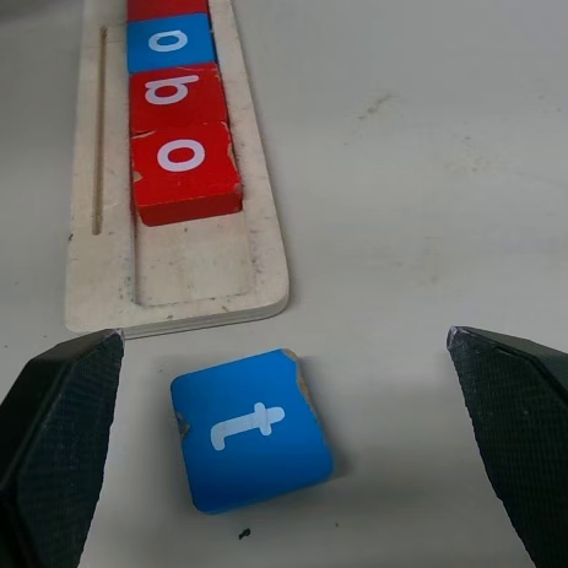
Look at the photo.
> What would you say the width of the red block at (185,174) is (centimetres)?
Roughly 3.1 cm
